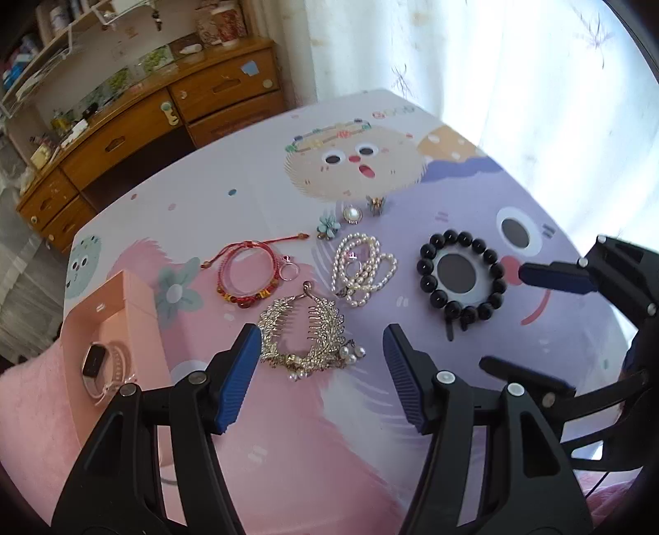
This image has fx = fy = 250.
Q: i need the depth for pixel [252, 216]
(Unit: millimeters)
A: 263 millimeters or so.
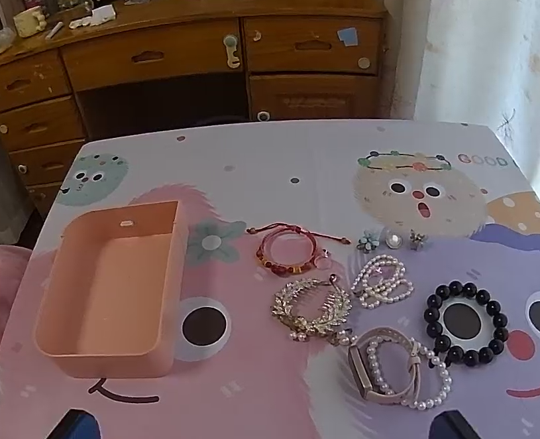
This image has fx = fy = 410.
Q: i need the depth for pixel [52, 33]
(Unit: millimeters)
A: 975 millimeters or so.
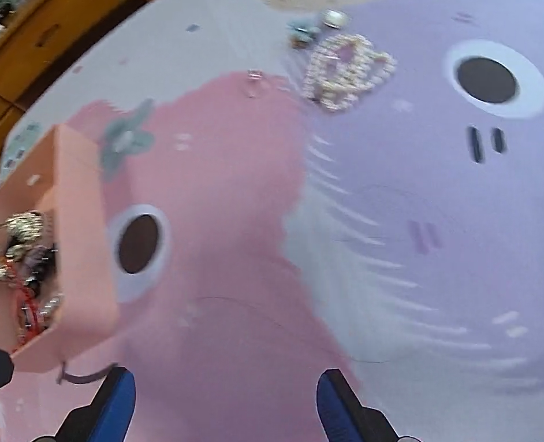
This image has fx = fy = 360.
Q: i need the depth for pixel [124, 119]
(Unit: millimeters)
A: 292 millimeters or so.
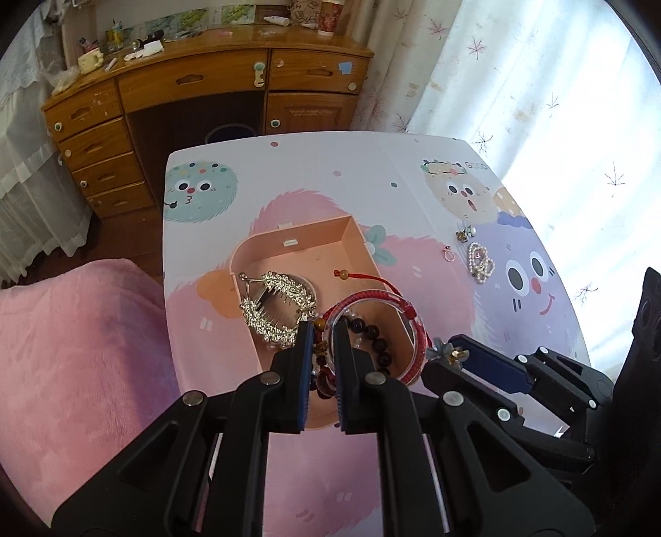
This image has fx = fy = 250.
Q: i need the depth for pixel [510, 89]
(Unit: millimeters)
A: 354 millimeters or so.
